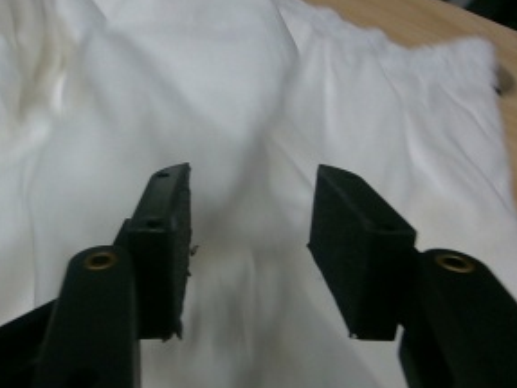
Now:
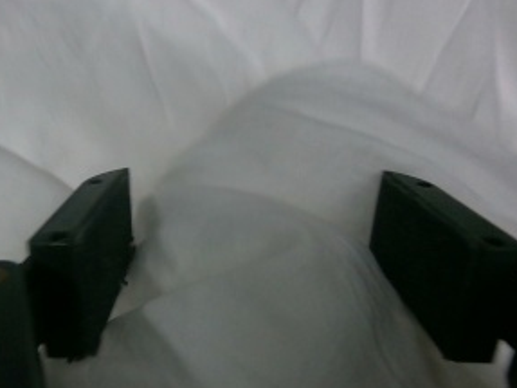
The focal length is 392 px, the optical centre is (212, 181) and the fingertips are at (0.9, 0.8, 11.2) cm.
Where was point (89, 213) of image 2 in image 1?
[172, 203]
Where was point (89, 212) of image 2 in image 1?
[171, 202]
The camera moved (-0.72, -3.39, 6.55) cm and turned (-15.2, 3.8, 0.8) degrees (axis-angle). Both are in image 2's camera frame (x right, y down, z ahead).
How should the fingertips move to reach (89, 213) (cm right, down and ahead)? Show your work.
Match in image 1: (172, 203)
Lens distortion: small
With the camera's turn undone = (172, 203) rotated by (15.2, -3.8, -0.8) degrees = (144, 98)
Shift in y = 98 - 213 = -115 px
Pixels from centre = 98 - 181 = -83 px
Depth = (focal length * move down - pixels from centre * move ahead) / shift = (392 * (-3.39) - (-83) * 6.55) / (-115) = (-1328.88 - (-543.65)) / (-115) = -785.23 / (-115) = 6.8 cm
Right of the camera = (x - centre x) * depth / focal length = (89 - 212) * 6.8 / 392 = -2.1 cm
Down from the camera = (y - centre y) * depth / focal length = (213 - 181) * 6.8 / 392 = 0.6 cm
Offset = (right, down, depth) - fingertips = (-2.1, 0.6, 6.8) - (0.9, 0.8, 11.2) = (-3.0, -0.2, -4.4) cm
Is that point where the fingertips would close? maybe
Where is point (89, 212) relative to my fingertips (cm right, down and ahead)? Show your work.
Match in image 1: (171, 202)
Lens distortion: small
With the camera's turn undone = (171, 202) rotated by (15.2, -3.8, -0.8) degrees = (143, 97)
Shift in y = 97 - 212 = -115 px
Pixels from centre = 97 - 181 = -84 px
Depth = (focal length * move down - pixels from centre * move ahead) / shift = (392 * (-3.39) - (-84) * 6.55) / (-115) = (-1328.88 - (-550.2)) / (-115) = -778.68 / (-115) = 6.8 cm
Right of the camera = (x - centre x) * depth / focal length = (89 - 212) * 6.8 / 392 = -2.1 cm
Down from the camera = (y - centre y) * depth / focal length = (212 - 181) * 6.8 / 392 = 0.5 cm
Offset = (right, down, depth) - fingertips = (-2.1, 0.5, 6.8) - (0.9, 0.8, 11.2) = (-3.0, -0.3, -4.4) cm
Is that point where the fingertips would close? maybe
